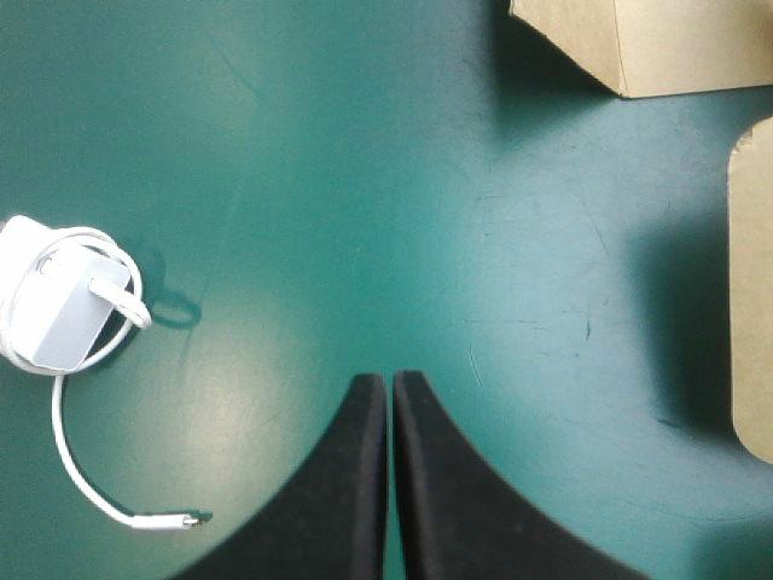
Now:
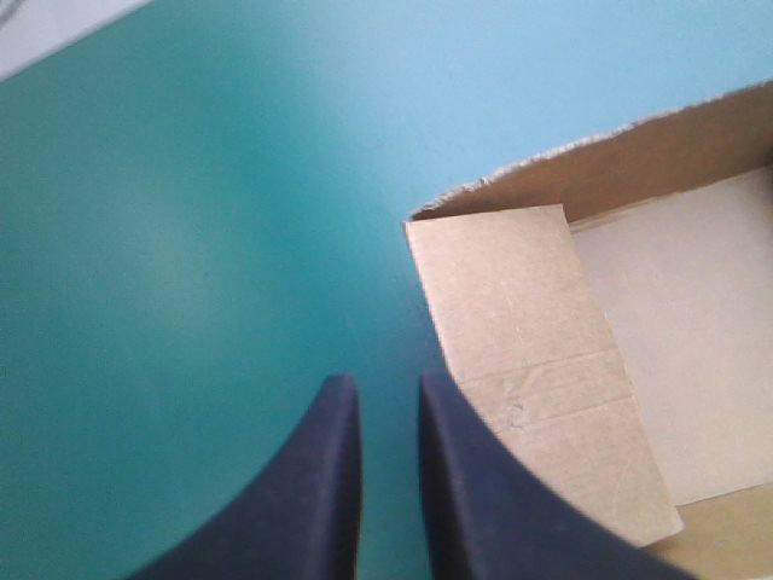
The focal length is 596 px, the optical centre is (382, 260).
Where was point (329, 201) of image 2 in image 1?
out of view
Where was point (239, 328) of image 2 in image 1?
out of view
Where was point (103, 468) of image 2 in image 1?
out of view
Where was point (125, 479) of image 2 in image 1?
out of view
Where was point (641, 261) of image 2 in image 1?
out of view
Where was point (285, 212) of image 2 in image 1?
out of view
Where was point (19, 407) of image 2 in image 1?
out of view
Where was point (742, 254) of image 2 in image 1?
out of view
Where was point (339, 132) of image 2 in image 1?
out of view
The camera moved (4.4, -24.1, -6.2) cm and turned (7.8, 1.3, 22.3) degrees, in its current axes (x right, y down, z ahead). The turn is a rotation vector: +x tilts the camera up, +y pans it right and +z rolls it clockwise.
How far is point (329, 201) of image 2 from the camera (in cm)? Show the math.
In image 1: out of view, so can't triangulate
Depth ≈ 43.3 cm
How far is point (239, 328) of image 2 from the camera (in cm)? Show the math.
In image 1: out of view, so can't triangulate
Depth ≈ 43.1 cm
